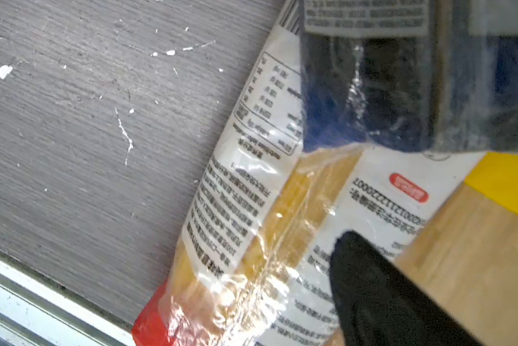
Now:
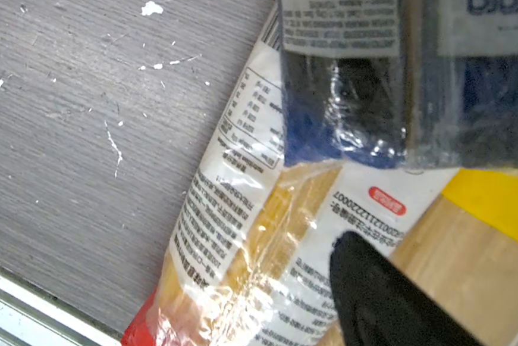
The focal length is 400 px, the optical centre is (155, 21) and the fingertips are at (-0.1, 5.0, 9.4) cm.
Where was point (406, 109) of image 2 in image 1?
[434, 91]
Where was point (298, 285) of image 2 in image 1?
[316, 273]
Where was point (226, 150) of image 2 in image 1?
[242, 137]
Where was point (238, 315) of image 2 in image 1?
[254, 303]
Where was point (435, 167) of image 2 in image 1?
[462, 150]
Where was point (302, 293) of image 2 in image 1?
[320, 282]
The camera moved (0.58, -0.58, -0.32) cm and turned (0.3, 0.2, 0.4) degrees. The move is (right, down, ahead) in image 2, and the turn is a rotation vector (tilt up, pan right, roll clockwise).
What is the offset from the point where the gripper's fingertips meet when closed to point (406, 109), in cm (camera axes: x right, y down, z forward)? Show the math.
Same point in image 1: (434, 91)
Lens distortion: small
With the camera's turn undone = (434, 91) rotated by (-0.3, -0.2, -0.4) degrees = (433, 91)
Disparity in x = 433 - 406 = 27 px
Pixels from centre = 433 - 155 = 278 px
Depth = (focal length * move right - pixels from centre * move ahead) / disparity = (400 * 0.58 - 278 * (-0.32)) / 27 = (232 - (-88.96)) / 27 = 320.96 / 27 = 11.9 cm
Right of the camera = (x - centre x) * depth / focal length = (406 - 155) * 11.9 / 400 = 7.5 cm
Down from the camera = (y - centre y) * depth / focal length = (109 - 21) * 11.9 / 400 = 2.6 cm
Offset = (right, down, depth) - fingertips = (7.5, 2.6, 11.9) - (-0.1, 5.0, 9.4) = (7.6, -2.4, 2.5) cm
If I closed now, would that point be between the fingertips? no
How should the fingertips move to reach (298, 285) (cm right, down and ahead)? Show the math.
Same point in image 1: (316, 273)
Lens distortion: small
With the camera's turn undone = (316, 273) rotated by (-0.3, -0.2, -0.4) degrees = (317, 274)
Disparity in x = 317 - 298 = 19 px
Pixels from centre = 317 - 155 = 162 px
Depth = (focal length * move right - pixels from centre * move ahead) / disparity = (400 * 0.58 - 162 * (-0.32)) / 19 = (232 - (-51.84)) / 19 = 283.84 / 19 = 14.9 cm
Right of the camera: about 5.4 cm
Down from the camera: about 9.2 cm
Offset = (right, down, depth) - fingertips = (5.4, 9.2, 14.9) - (-0.1, 5.0, 9.4) = (5.5, 4.2, 5.5) cm
If I closed now, would that point be between the fingertips? no
